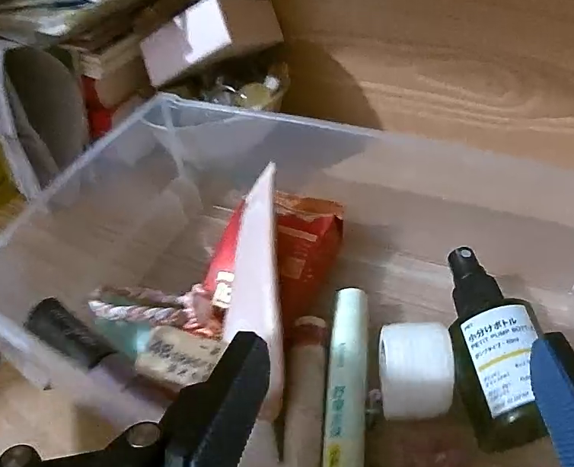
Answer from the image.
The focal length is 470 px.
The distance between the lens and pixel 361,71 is 316 millimetres.
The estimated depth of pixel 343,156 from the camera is 228 millimetres.
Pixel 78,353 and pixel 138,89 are 204 millimetres apart.
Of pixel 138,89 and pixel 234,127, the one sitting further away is pixel 138,89.
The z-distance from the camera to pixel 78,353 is 186 millimetres.
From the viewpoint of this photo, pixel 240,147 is 257 millimetres away.
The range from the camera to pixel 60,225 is 214 millimetres.
